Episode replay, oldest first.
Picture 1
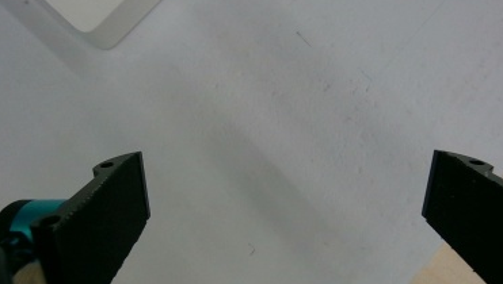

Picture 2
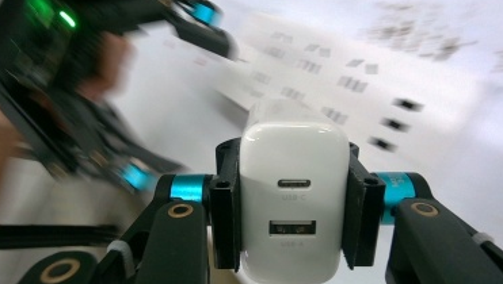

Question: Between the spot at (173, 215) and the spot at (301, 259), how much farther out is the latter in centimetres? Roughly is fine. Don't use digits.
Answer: two centimetres

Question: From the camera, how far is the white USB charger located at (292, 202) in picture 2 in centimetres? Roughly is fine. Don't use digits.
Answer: nine centimetres

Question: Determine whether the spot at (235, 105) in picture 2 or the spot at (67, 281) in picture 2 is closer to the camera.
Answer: the spot at (67, 281) in picture 2

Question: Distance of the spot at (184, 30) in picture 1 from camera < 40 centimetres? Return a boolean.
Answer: true

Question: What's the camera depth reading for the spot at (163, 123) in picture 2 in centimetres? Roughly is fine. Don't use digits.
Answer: forty centimetres

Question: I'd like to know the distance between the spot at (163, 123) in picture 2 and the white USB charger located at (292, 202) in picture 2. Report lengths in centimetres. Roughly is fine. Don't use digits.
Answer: thirty-four centimetres

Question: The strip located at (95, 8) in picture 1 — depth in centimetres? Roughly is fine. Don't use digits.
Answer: eighteen centimetres

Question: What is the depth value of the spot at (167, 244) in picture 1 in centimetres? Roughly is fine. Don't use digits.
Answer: twenty centimetres

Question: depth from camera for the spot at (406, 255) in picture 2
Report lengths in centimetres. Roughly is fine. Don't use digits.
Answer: seven centimetres

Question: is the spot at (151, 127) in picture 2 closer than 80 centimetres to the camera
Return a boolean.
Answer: true

